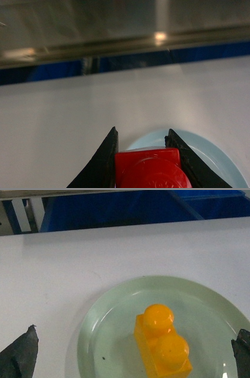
Measure how much further back pixel [63, 275] is relative to pixel [233, 326]. Report lengths in cm. A rough figure will do. Answer in JSON. -> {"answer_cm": 6}
Give an estimate of the distance between the yellow brick at [163, 346] and pixel [9, 221]. Report lengths in cm. A rough figure will do. Answer in JSON. -> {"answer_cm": 42}
Could you check which is nearer to the camera, pixel [14, 273] or the yellow brick at [163, 346]? Answer in JSON. -> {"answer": "yellow brick at [163, 346]"}
More than 72 centimeters between the camera and pixel [9, 221]? Answer in JSON. -> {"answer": false}
Need the farther of pixel [235, 305] and pixel [228, 248] from the camera. Answer in JSON. -> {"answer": "pixel [228, 248]"}
Tell me if pixel [96, 322] is nearer to the camera than 46 centimeters. Answer in JSON. -> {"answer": true}
how far away is pixel [228, 248] from pixel [63, 275]
Report lengths in cm. A rough figure will do. Answer in JSON. -> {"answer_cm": 25}
Estimate the true distance between pixel [14, 273] and pixel [96, 322]. Report lengths in cm. A rough figure will do. Answer in JSON. -> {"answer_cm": 15}
